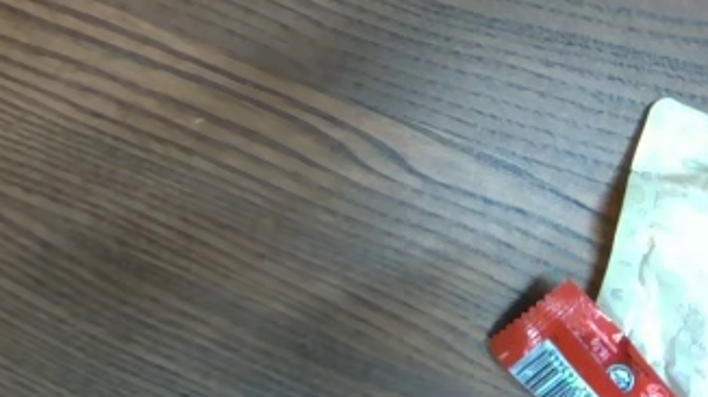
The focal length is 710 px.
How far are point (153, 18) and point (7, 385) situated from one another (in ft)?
0.412

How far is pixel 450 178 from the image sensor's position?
0.223 metres

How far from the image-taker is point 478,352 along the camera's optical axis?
0.732 feet

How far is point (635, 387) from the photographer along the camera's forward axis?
205mm

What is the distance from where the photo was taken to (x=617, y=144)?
223mm

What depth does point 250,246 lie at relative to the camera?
223 mm

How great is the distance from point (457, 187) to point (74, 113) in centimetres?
12.4

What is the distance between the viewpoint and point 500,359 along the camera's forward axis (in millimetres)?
218

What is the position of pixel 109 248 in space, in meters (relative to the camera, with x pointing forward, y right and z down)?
(0.223, -0.078, 0.016)

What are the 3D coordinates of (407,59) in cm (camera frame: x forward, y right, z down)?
(22.3, 1.7, -4.4)

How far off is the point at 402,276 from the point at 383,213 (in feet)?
0.067

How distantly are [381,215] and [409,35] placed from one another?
58mm

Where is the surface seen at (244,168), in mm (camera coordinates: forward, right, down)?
(223, -35, -10)

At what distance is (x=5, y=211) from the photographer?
0.733ft

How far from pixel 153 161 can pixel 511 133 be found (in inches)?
4.49

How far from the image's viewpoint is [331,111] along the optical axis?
8.79 inches

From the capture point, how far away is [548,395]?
0.212 meters
